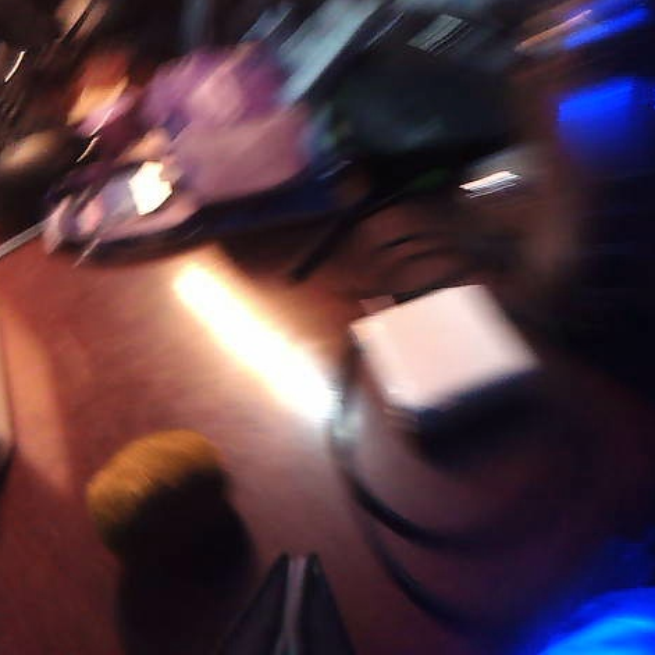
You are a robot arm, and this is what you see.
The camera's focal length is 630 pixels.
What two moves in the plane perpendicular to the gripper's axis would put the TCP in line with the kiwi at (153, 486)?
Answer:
left: 3.7 inches and down: 5.9 inches
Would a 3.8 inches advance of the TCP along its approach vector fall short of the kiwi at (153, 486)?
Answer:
yes
